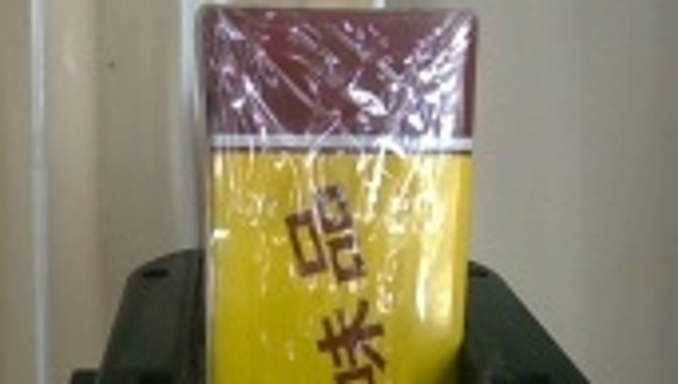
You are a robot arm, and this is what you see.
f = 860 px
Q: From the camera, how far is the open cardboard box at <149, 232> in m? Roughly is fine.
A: Not in frame.
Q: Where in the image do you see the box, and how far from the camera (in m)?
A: <335, 330>, 0.08 m
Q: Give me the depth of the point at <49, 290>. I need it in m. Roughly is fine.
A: 0.18 m.
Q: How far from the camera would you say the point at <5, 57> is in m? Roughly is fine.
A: 0.19 m.
